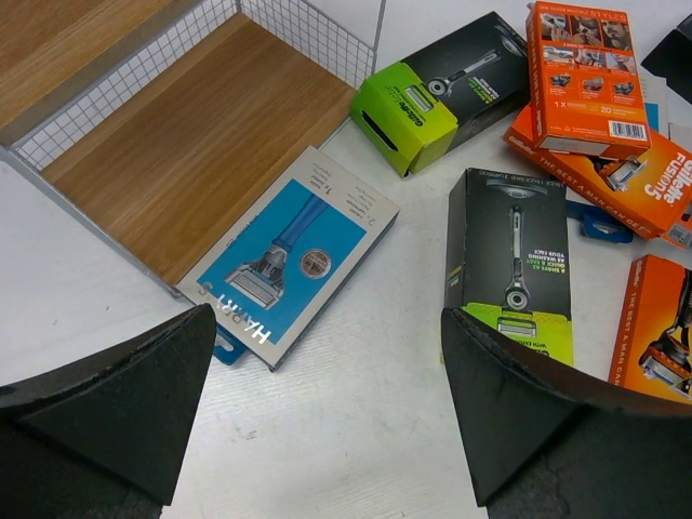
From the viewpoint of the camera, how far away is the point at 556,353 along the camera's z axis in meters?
0.352

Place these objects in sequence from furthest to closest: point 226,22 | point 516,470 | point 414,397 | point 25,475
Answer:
point 226,22 → point 414,397 → point 516,470 → point 25,475

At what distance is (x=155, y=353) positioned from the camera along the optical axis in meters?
0.102

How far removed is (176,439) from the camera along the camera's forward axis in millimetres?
116

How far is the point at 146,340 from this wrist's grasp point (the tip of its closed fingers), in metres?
0.062

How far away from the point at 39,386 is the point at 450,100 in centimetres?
42.8

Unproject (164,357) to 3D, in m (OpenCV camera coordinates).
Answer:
(-0.046, 0.024, 0.108)

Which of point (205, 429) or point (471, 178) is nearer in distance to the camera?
point (205, 429)

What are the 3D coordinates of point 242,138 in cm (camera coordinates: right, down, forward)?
(-10.5, -13.0, 44.1)

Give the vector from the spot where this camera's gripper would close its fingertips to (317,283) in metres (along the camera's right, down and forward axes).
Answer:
(-0.018, 0.000, 0.227)

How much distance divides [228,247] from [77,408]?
316 millimetres

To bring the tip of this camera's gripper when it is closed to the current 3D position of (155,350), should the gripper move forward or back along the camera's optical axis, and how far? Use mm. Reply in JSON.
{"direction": "back", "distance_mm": 47}

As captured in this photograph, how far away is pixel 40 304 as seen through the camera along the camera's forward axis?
0.387 metres

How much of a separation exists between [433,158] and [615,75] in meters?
0.191

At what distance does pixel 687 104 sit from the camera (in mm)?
516

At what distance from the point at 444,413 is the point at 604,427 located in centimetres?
34.8

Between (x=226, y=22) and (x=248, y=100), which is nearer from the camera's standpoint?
(x=248, y=100)

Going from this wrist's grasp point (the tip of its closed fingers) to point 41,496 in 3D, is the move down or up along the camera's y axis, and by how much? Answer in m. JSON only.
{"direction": "down", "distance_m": 0.020}

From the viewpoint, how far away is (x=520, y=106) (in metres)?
0.478

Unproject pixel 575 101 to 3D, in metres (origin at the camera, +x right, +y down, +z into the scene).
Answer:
(0.219, -0.154, 0.397)

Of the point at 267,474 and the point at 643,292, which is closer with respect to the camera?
the point at 267,474

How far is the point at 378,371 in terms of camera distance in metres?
0.390

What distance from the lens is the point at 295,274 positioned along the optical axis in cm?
37.8

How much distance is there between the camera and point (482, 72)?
440 mm

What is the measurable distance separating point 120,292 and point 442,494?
34.2cm

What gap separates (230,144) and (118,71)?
6.06 inches

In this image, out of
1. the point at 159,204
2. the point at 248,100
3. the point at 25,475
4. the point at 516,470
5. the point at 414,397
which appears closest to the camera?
the point at 25,475
